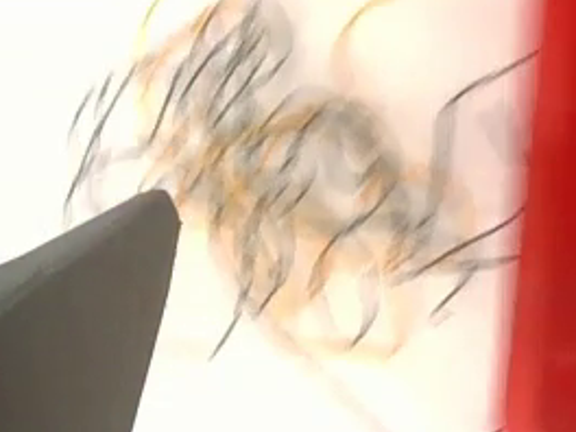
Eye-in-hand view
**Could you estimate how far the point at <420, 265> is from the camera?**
374 millimeters or so.

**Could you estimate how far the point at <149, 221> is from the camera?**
142 millimeters or so.

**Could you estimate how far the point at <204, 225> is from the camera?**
436 millimeters or so.

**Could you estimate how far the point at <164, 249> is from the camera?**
152 millimeters or so.

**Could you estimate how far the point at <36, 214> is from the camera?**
497 millimeters or so.

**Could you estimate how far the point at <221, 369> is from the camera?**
434 millimeters or so.

